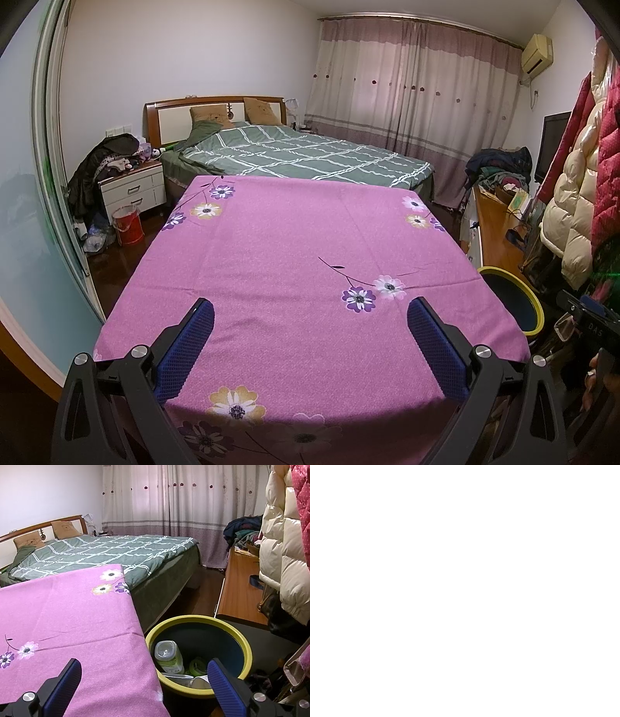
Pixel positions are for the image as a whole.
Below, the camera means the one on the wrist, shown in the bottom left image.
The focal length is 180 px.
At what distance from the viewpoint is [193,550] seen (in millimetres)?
2041

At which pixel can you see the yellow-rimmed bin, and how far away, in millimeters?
(246,647), 328 millimeters

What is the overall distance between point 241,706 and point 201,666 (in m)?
0.424

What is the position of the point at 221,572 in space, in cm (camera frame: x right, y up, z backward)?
(110.2, 33.5, -279.0)

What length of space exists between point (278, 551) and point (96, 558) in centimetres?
142.1

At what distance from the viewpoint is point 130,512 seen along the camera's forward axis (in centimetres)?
316.6

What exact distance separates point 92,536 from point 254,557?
97.60 inches

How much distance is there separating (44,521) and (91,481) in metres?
1.347

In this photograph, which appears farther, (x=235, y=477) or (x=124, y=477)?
(x=124, y=477)

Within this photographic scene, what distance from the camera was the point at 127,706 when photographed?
18.2cm

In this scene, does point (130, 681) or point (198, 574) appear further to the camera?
point (198, 574)

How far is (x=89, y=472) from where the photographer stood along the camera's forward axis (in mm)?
2780

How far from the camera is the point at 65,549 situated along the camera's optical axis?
2.137 meters

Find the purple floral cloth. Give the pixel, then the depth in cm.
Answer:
[45, 628], 32.7 cm

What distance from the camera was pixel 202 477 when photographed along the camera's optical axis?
7.874 ft

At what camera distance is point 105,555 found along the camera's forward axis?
1.571 metres

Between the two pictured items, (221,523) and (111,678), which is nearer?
(111,678)

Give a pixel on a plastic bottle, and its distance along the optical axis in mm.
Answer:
(168, 656), 359 mm

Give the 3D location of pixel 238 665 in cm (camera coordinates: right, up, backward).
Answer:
(18.8, -15.8, -33.3)

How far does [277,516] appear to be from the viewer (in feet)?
1.107
